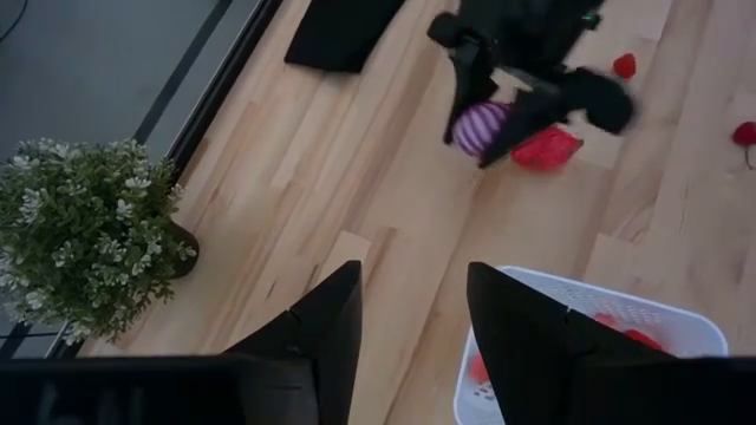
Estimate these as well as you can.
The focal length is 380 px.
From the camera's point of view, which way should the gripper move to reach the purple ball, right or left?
Right.
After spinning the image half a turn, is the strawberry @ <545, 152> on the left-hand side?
Yes.
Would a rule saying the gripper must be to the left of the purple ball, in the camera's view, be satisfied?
Yes.
